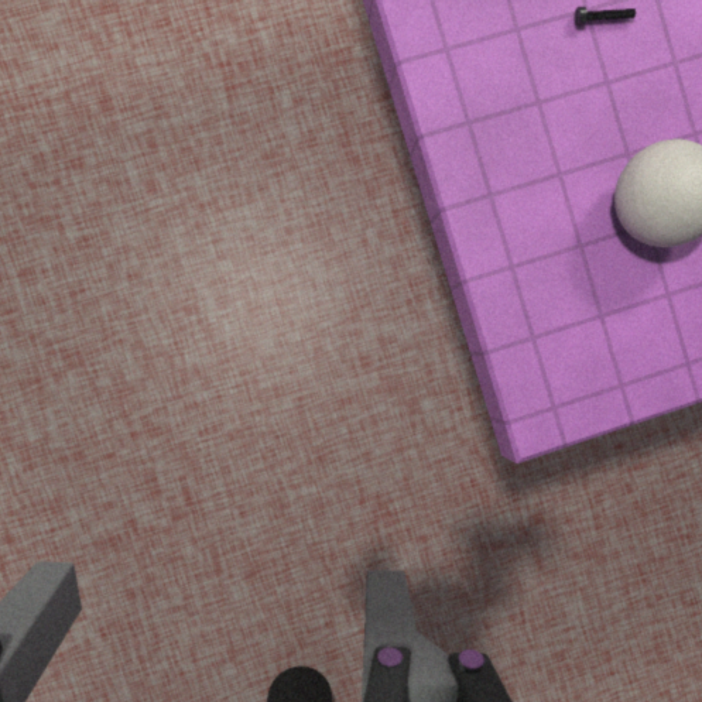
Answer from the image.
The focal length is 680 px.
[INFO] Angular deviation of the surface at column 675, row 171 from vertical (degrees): 66
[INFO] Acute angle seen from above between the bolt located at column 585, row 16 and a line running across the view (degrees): 6
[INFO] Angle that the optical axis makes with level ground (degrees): 88
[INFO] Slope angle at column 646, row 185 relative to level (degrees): 52
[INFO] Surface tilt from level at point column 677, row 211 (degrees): 36
